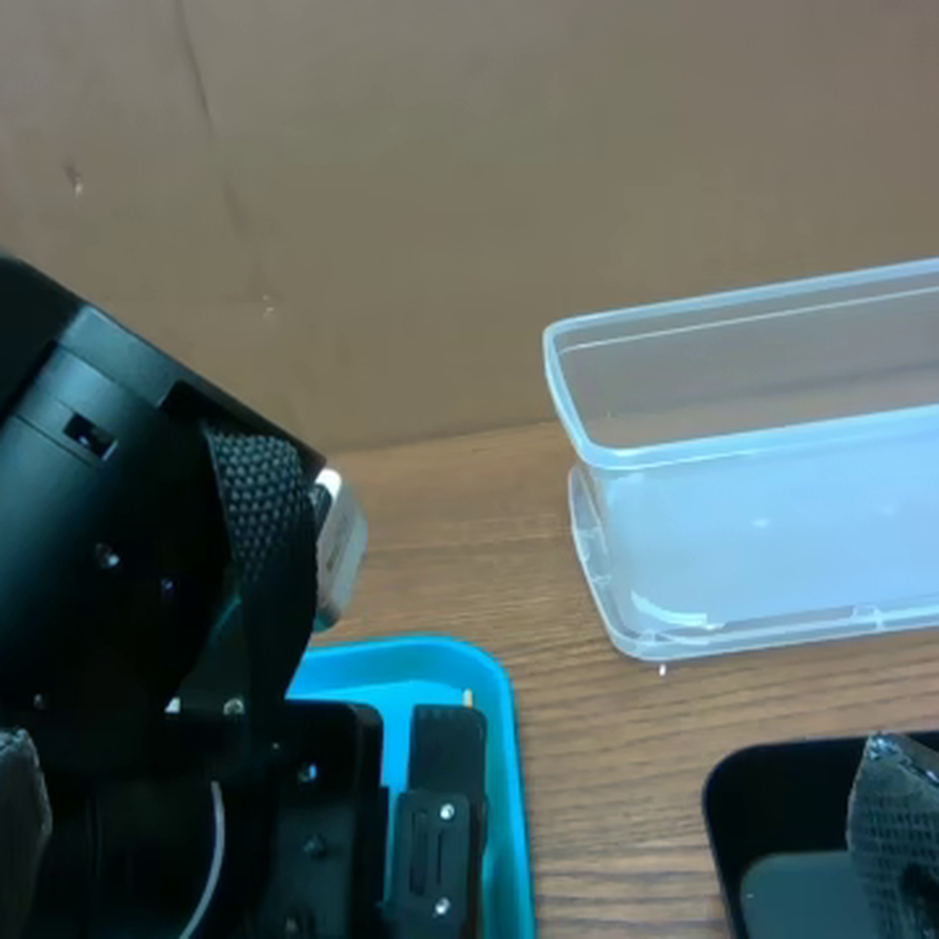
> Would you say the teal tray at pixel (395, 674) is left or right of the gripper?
Left.
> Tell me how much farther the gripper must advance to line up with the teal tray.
About 9.5 in.
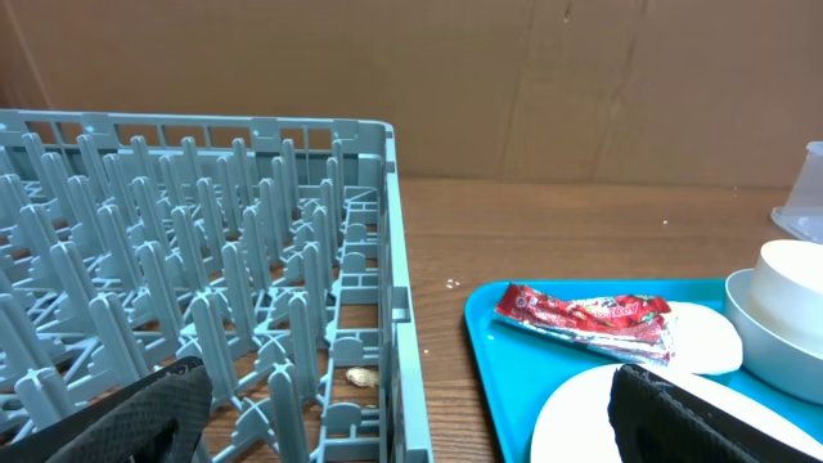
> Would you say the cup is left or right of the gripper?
Right.
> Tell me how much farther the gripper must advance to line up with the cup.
About 6.4 in.
